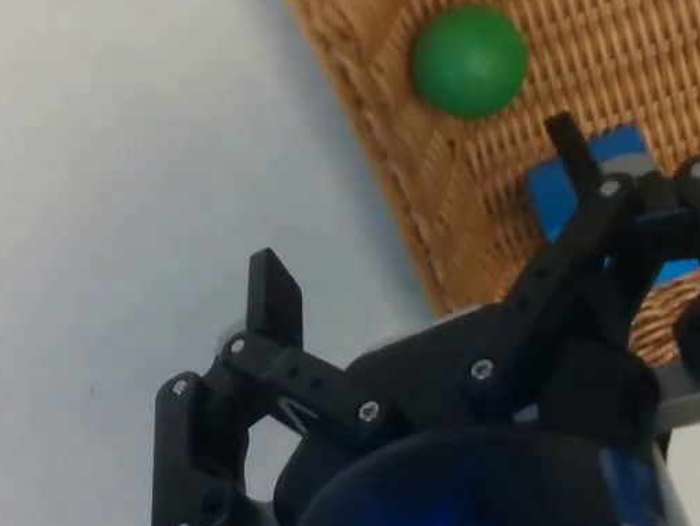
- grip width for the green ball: 0.04 meters
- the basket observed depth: 0.34 meters
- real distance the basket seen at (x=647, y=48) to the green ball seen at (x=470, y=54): 0.08 meters
